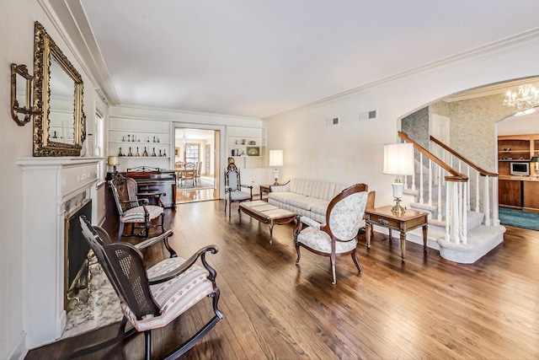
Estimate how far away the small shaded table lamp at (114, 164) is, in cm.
548.8
